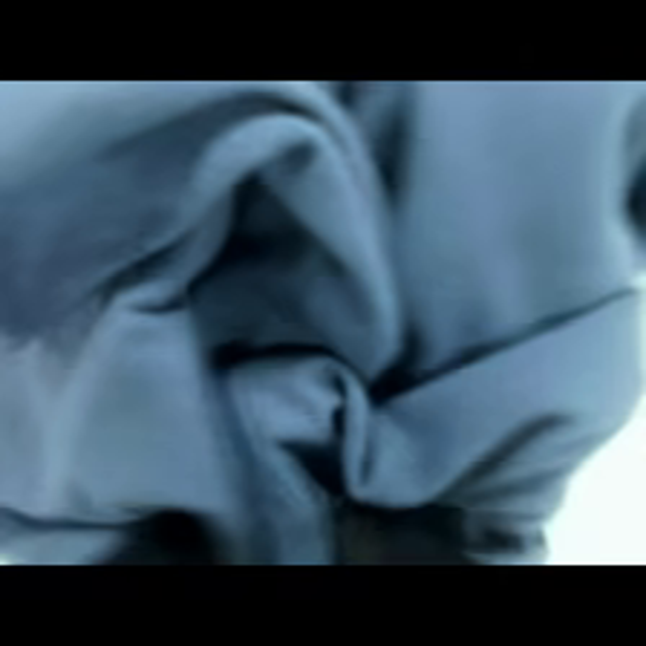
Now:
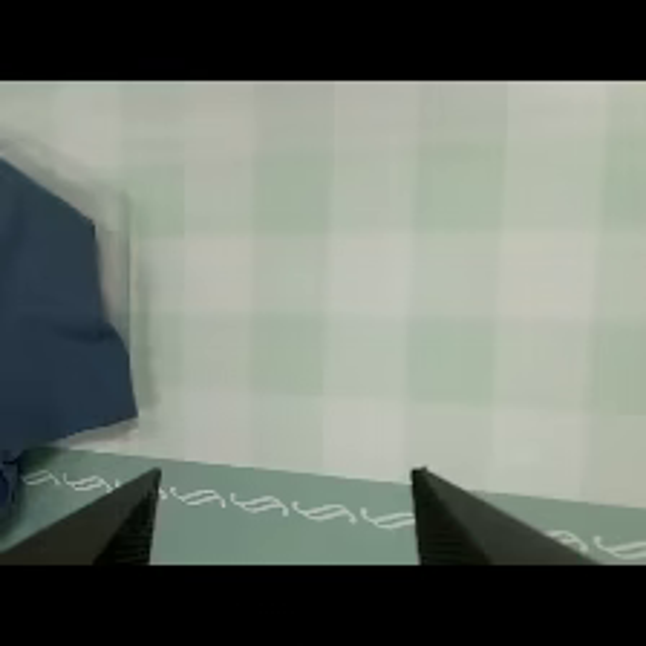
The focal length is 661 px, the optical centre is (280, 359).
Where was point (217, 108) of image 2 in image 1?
out of view
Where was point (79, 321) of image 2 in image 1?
out of view
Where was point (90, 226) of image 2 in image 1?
out of view
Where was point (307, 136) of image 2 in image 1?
out of view
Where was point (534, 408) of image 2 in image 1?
out of view
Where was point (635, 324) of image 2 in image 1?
out of view
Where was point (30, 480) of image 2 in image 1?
out of view
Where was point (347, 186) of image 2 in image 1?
out of view
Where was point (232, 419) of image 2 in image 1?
out of view
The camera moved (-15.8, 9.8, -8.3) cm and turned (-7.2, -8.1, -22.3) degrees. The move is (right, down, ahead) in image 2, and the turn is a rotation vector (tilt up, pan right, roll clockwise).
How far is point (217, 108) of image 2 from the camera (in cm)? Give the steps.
Match in image 1: out of view, so can't triangulate
Estimated depth ~ 33.1 cm
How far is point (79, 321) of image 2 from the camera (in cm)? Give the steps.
Match in image 1: out of view, so can't triangulate
Estimated depth ~ 36.1 cm
